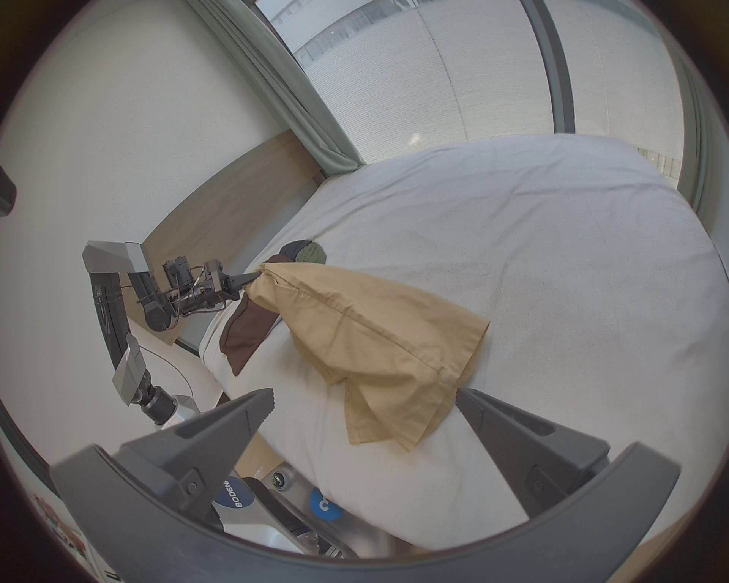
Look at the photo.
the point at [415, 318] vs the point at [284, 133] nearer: The point at [415, 318].
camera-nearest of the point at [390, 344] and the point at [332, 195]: The point at [390, 344].
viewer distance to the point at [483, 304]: 31 cm.
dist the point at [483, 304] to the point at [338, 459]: 36 cm.
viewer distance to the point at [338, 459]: 26 cm.
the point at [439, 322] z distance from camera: 29 cm.
